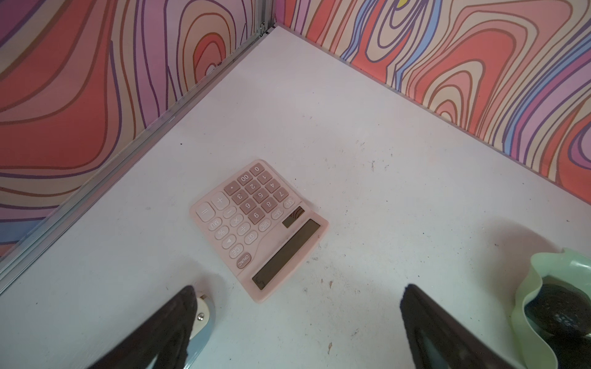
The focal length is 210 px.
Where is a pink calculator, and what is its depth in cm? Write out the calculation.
Location: (263, 229)
Opposite edges: (226, 180), (296, 268)
Apparent span = sqrt((296 - 226)^2 + (268 - 180)^2) = 112 px
Real span ≈ 14.3 cm
Depth = focal length * real span / apparent span = 210 * 14.3 / 112 = 26.8 cm
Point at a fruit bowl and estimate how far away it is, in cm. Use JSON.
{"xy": [532, 345], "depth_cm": 25.3}
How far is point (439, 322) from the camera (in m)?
0.071
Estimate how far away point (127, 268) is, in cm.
23.2
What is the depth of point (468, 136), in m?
0.461
